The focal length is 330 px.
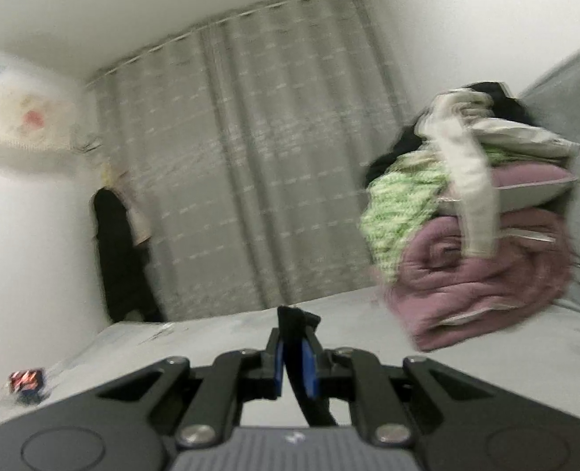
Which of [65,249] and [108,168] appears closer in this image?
[65,249]

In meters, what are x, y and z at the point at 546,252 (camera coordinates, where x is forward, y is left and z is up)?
(0.662, -0.658, -0.029)

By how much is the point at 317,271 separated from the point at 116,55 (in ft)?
8.70

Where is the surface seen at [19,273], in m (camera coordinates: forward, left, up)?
(1.549, 1.704, -0.201)

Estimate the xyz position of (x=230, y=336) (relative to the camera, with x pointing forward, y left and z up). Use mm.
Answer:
(1166, 220, -370)

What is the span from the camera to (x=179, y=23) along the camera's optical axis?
91.11 inches

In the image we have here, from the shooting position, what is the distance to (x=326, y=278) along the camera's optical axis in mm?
2338

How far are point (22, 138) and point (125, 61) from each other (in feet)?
4.44

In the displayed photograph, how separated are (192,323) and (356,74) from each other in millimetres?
2023

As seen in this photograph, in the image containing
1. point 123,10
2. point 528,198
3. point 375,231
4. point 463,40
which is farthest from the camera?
point 123,10

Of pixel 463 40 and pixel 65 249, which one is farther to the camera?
pixel 65 249

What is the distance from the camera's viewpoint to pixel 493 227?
63.5 cm

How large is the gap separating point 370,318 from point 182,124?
2129 millimetres

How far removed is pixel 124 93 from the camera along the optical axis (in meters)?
2.50

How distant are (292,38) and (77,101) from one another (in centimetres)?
193.0

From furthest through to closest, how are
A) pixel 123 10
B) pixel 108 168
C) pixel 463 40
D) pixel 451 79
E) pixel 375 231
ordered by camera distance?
pixel 108 168 > pixel 123 10 > pixel 451 79 > pixel 463 40 > pixel 375 231

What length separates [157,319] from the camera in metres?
2.47

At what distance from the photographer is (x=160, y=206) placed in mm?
2478

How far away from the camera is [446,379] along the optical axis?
7.4 cm

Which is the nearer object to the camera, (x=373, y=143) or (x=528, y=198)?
(x=528, y=198)

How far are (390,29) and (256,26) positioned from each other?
107.4cm

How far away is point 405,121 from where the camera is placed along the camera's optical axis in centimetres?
220.5

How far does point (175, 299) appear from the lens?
2.49 m
